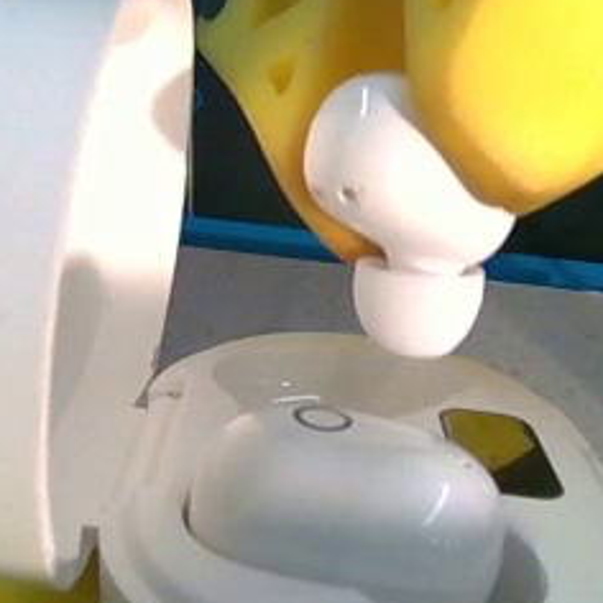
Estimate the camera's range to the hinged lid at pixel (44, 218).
5.7cm.

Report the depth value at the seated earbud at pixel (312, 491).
7.0cm.

